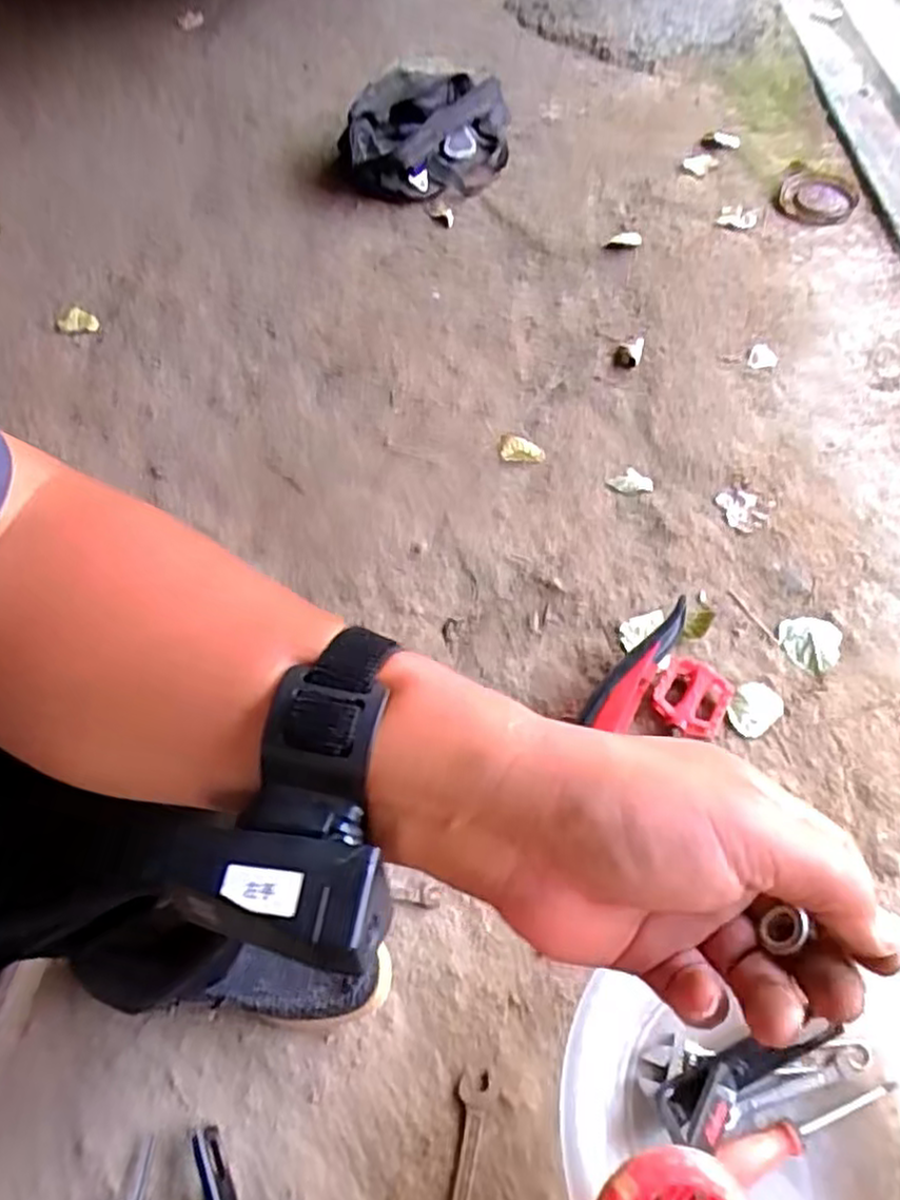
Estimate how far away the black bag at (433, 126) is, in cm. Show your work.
Opposite edges: (337, 143), (508, 143)
Actual size across the line of sight ≈ 31.9 cm
Apparent size = 508 - 337 = 171 px
Focal length ≈ 740 px
Distance = focal length × actual size / apparent size = 740 × 31.9 / 171 = 138.0 cm
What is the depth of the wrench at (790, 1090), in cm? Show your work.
Opposite edges: (726, 1129), (869, 1047)
Actual size across the line of sight ≈ 13.8 cm
Apparent size = √((869 - 726)² + (1129 - 1047)²) = 165 px
Distance = focal length × actual size / apparent size = 740 × 13.8 / 165 = 61.9 cm
